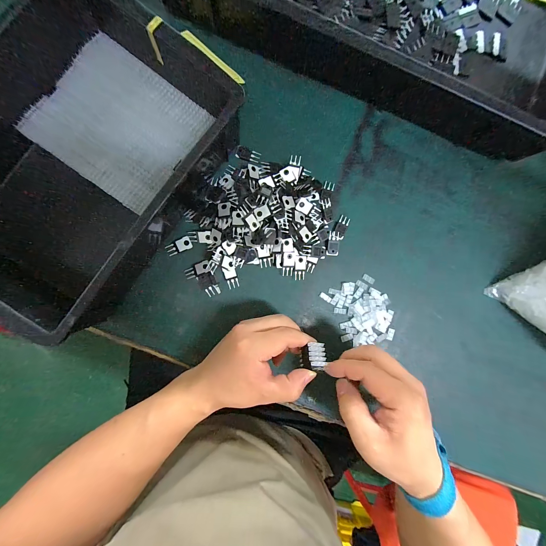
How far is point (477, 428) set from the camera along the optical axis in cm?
84.3

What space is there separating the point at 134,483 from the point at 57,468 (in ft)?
0.237

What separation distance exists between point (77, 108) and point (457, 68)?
19.12 inches

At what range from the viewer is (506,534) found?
2.048 ft

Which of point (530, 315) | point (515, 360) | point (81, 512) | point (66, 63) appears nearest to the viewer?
point (81, 512)

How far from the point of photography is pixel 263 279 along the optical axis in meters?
0.302

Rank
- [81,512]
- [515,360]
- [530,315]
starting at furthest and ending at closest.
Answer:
[515,360] > [530,315] > [81,512]

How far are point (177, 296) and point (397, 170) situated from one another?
0.340m

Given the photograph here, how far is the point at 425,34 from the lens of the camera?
1.056 ft

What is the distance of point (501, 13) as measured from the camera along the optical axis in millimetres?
342

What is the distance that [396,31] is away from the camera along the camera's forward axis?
0.315 metres

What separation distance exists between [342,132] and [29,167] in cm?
38.2

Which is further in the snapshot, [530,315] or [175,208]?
[530,315]

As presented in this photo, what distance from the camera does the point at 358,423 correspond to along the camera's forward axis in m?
0.211

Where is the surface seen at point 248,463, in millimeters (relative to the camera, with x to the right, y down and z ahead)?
(-31, 240, 299)

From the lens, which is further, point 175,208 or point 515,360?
point 515,360

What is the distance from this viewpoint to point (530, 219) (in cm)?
34.7

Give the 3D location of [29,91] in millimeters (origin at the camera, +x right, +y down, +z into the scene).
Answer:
(-250, -187, 244)

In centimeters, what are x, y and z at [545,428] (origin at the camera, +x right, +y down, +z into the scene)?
(80.5, 45.8, 70.0)

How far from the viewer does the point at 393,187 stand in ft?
1.074

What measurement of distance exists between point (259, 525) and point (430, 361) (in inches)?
36.22

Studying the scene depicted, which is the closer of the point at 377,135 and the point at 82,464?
the point at 82,464

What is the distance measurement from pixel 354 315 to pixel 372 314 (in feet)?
0.083
